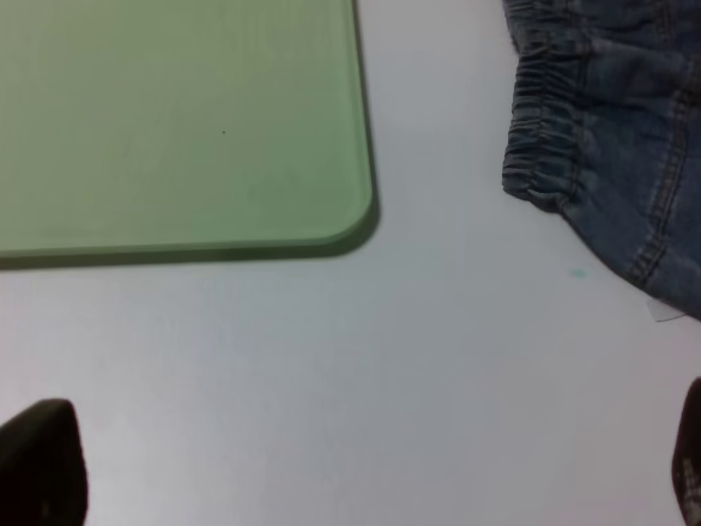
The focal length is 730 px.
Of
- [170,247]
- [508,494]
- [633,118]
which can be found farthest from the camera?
[633,118]

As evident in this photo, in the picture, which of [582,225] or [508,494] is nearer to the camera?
[508,494]

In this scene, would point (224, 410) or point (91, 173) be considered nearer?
point (224, 410)

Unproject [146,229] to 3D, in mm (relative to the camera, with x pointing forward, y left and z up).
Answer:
(401, 112, 18)

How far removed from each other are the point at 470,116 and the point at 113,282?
23.6 centimetres

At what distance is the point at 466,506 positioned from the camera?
0.34 meters

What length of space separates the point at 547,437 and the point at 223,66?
0.29m

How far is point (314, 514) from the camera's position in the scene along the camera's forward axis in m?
0.33

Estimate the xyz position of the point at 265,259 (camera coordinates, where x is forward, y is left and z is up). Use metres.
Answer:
(0.399, 0.047, 0.002)

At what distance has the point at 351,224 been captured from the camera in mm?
401

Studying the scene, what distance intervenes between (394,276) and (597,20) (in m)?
0.23

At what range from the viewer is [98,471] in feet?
1.11

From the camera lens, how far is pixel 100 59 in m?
0.46

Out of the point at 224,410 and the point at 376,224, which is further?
the point at 376,224

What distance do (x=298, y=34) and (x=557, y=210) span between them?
202 mm

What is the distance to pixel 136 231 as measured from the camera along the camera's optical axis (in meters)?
0.40

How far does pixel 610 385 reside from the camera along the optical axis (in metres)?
0.37

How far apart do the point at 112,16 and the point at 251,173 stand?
15.7 centimetres

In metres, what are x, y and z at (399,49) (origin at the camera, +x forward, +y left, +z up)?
(0.483, -0.032, 0.141)

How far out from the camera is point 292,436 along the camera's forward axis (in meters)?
0.35

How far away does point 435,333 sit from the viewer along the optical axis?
15.04 inches

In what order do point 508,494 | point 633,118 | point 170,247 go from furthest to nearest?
point 633,118, point 170,247, point 508,494

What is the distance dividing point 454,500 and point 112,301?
0.653ft
